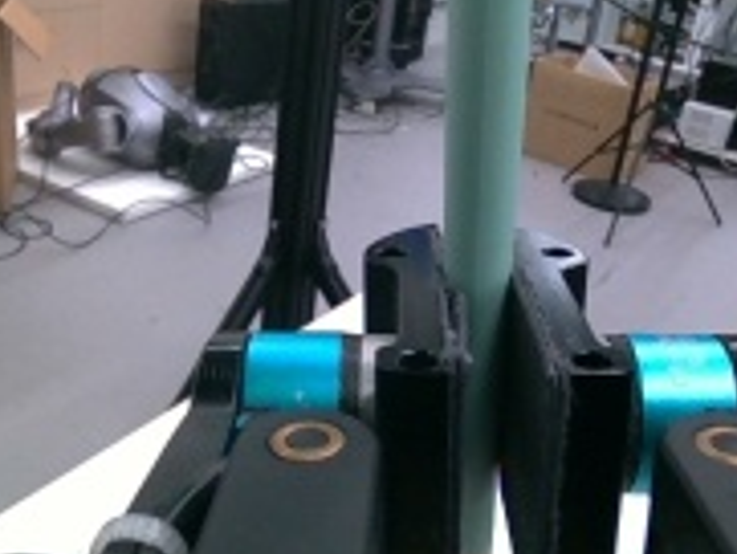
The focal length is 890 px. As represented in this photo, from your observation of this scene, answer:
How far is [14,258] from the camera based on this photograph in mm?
2173

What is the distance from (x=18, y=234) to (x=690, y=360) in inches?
94.63

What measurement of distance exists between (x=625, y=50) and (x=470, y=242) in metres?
4.008

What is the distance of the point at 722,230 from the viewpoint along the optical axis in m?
2.977

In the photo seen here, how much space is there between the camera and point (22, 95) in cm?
297.0

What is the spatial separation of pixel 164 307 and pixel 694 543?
2.047 metres

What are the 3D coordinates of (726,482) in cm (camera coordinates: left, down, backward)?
(-2.7, 1.5, -6.6)

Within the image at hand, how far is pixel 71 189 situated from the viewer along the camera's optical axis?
8.208 feet

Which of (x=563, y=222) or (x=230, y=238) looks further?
(x=563, y=222)

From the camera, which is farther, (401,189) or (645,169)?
(645,169)

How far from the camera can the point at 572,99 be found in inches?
129.10

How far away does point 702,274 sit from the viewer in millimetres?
2603

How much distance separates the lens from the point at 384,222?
2.710 meters

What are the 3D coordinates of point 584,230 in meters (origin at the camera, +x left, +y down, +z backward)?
(-0.694, -0.152, -2.825)

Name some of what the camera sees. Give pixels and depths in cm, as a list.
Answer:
- thin mint-green handle [490, 34]: 8.4 cm

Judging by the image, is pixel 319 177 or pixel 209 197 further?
pixel 209 197

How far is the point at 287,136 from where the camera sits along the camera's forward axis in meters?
1.587

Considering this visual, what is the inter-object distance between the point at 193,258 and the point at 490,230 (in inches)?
88.61
